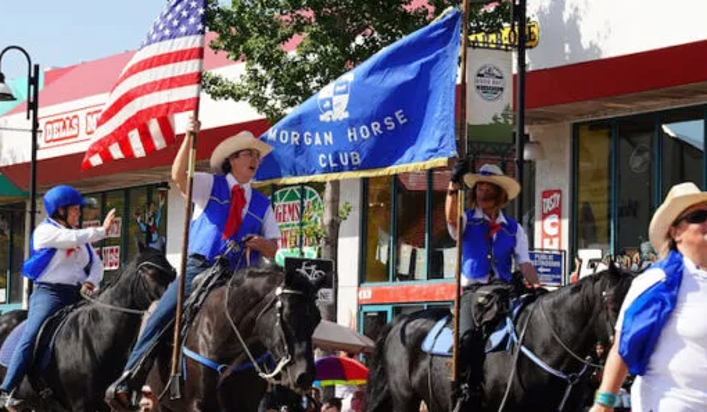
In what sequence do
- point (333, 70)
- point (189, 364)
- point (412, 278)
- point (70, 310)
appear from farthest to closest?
point (412, 278) > point (333, 70) > point (70, 310) > point (189, 364)

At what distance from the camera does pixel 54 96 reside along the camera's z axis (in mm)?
42299

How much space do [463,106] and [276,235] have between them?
1.96 metres

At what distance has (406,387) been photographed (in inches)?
537

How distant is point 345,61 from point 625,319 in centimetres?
1956

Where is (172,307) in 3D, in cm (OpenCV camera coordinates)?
(-133, 74, 1177)

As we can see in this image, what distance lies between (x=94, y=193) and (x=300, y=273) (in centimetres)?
3467

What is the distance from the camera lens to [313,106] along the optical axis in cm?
1398

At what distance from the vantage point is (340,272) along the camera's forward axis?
115 feet

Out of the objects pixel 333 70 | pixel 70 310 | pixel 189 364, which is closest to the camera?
pixel 189 364

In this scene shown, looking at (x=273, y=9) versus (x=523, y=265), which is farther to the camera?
(x=273, y=9)

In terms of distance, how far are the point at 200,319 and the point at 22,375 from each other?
3.31 meters

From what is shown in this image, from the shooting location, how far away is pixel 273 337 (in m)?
10.7

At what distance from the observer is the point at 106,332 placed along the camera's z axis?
13.3 metres

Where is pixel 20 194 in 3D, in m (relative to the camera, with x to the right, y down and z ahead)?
(-9.44, -0.32, 45.10)

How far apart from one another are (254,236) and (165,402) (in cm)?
137

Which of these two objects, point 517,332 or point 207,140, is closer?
point 517,332

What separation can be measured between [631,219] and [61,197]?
54.5 feet

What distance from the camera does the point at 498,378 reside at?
12480 millimetres

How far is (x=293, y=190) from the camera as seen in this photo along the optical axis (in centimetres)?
3501

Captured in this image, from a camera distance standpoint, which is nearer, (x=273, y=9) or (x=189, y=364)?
(x=189, y=364)

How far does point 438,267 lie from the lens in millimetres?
32657

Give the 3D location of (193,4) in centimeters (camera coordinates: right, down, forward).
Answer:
(-130, -163, 1302)
